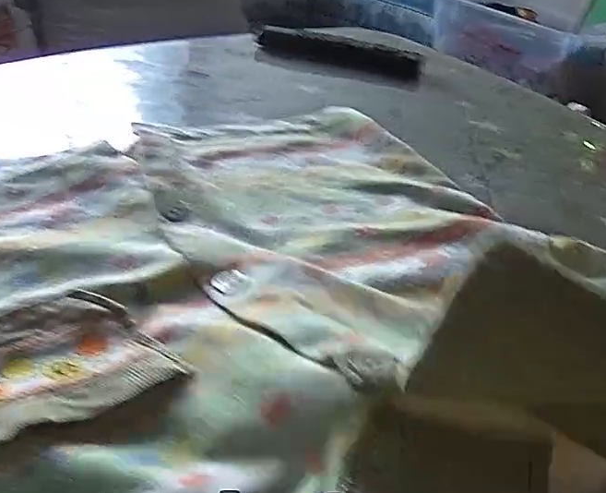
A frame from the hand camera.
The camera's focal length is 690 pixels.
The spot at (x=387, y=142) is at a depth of 0.426 m.
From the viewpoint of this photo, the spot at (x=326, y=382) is 0.224 m away.
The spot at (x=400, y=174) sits 0.404 m from the camera.
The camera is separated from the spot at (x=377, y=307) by 0.272 m.
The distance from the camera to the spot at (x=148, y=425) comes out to 0.206 m.
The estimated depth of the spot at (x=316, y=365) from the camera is 0.233 m.
